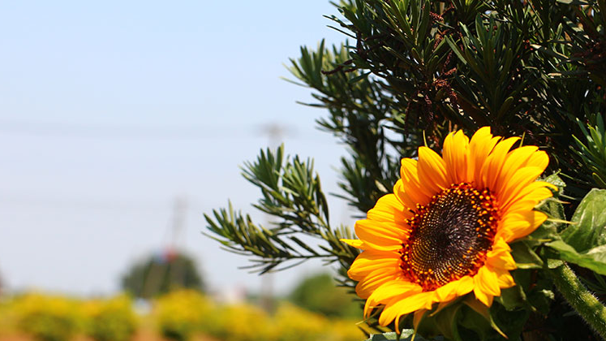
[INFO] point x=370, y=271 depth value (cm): 66.4
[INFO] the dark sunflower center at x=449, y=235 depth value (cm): 64.0
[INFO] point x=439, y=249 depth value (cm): 63.9
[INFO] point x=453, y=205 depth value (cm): 65.7
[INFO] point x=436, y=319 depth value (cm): 62.0
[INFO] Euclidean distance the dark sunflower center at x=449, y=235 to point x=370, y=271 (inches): 2.3
